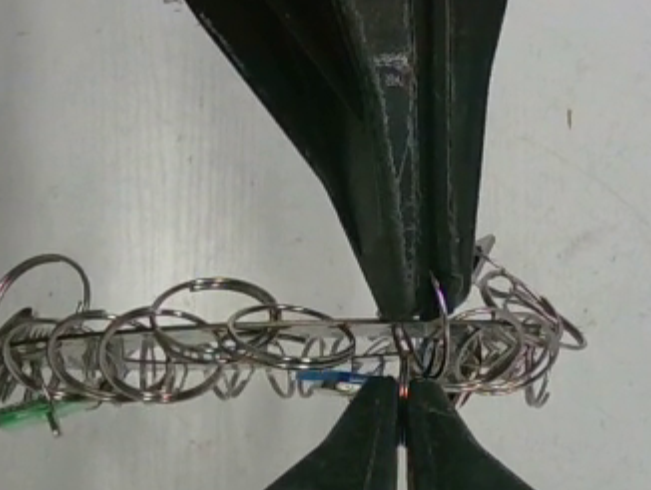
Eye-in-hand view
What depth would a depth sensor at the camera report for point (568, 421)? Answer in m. 0.43 m
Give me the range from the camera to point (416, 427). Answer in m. 0.11 m
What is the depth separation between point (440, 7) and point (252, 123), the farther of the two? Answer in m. 0.30 m
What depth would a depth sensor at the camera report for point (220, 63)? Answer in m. 0.41 m
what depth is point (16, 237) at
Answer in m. 0.36 m
